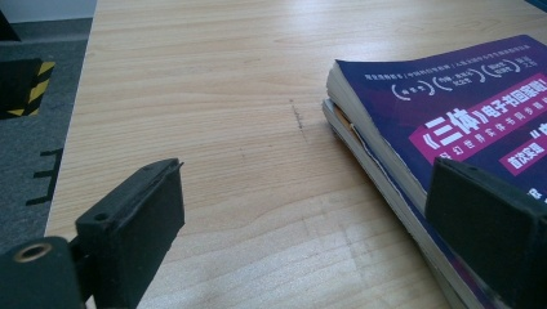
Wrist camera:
The surface at column 359, row 58 is how far from the camera? Answer in mm. Roughly is fine. Leave out the unit. -> 243
The surface at column 445, row 45 and the surface at column 196, row 168: which one is nearer to the camera? -> surface at column 196, row 168
Figure out whether the surface at column 168, row 131 or the surface at column 336, row 271 is nearer the camera. -> surface at column 336, row 271
The surface at column 392, row 71 is how far from the camera? Answer in mm. Roughly is fine. Leave out the unit. -> 174
Give me the direct distance from the surface at column 168, row 131 to the surface at column 445, row 45. Answer in mm. Roughly is fine. Leave out the unit. -> 264
Distance from camera to the surface at column 275, row 99: does it exceed 400 millimetres? -> No
What is the Euclidean distance between the surface at column 275, row 99 and the surface at column 196, row 168? Answer in mm. Roughly is fine. Leave out the unit. -> 77
